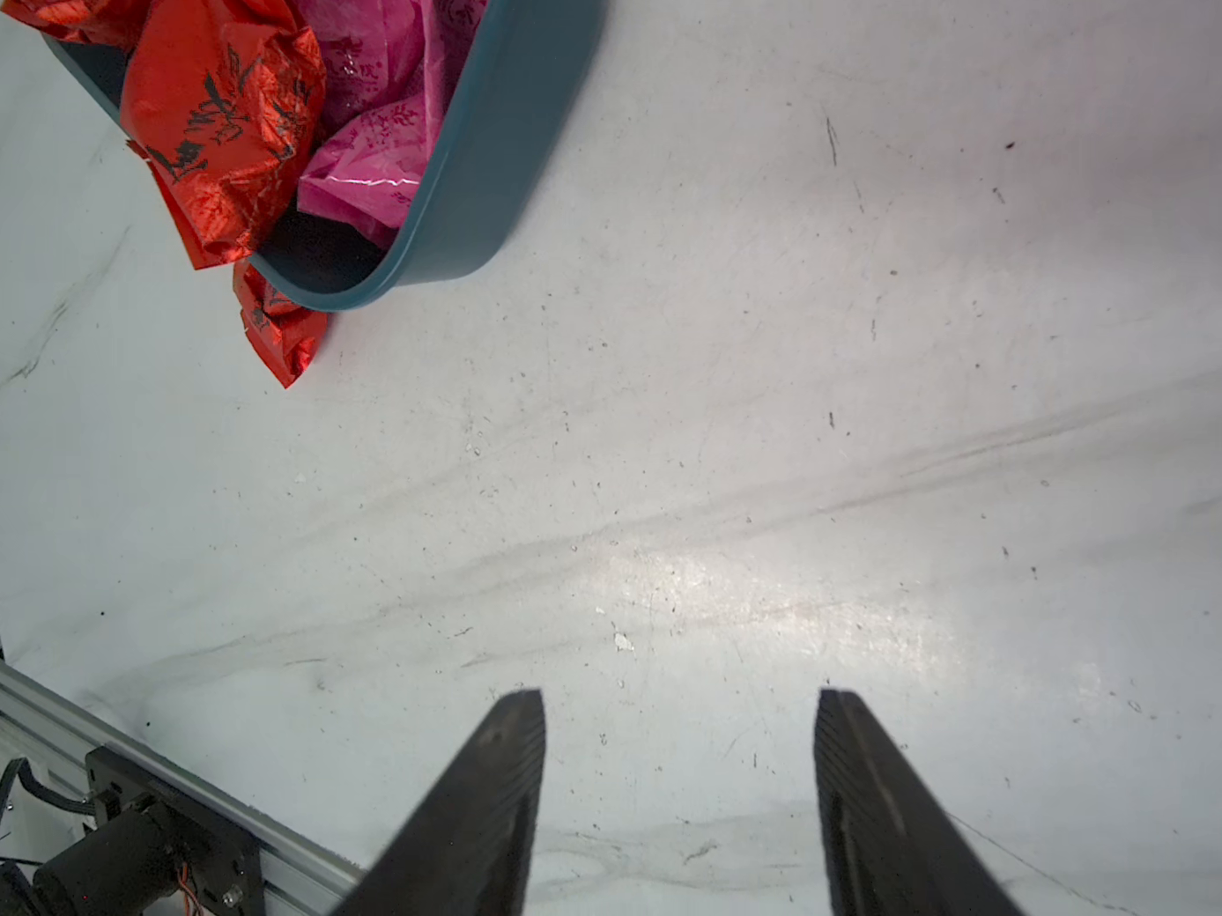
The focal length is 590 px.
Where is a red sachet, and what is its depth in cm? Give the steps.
Pixel: (222, 95)
Opposite edges: (121, 101), (311, 147)
Size in pixels = √((311 - 121)² + (147 - 101)²) = 195 px
Physical size ≈ 6.3 cm
Distance from the camera = focal length · physical size / size in pixels = 590 · 6.3 / 195 = 19.1 cm
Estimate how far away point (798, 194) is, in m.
0.195
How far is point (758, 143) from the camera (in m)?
0.198
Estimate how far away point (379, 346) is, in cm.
28.2
